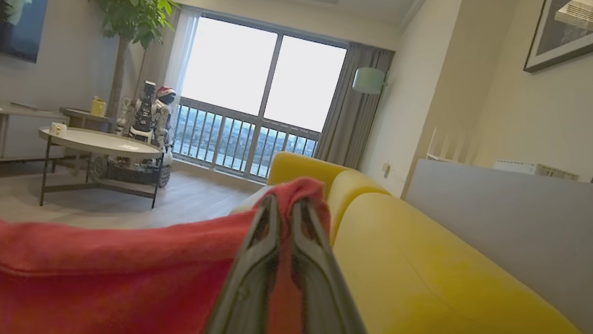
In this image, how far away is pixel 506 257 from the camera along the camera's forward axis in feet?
2.373

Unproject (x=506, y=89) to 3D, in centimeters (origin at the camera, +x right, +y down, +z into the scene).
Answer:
(100.8, -36.9, 147.4)

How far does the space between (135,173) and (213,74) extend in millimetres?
1836

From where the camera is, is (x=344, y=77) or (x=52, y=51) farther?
(x=344, y=77)

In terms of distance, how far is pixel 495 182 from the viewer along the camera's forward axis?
884 millimetres

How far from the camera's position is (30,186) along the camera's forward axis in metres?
2.013

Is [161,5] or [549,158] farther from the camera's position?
[161,5]

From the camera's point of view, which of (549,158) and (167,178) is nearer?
(549,158)

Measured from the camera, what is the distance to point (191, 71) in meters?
3.982

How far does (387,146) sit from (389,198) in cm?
127.5

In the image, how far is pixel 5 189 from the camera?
1854 millimetres

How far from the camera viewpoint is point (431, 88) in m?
1.744

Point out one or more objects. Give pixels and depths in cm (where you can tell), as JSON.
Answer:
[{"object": "round coffee table", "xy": [100, 143], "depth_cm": 192.4}, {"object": "plant", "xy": [130, 8], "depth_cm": 284.8}, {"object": "red garment", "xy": [46, 298]}]

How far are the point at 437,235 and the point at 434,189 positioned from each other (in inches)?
24.41

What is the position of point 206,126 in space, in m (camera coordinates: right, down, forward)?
(-1.222, -0.543, 4.018)

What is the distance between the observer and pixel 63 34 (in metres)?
2.570

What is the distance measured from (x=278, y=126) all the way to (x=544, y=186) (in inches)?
133.48

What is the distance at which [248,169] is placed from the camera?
401.9cm
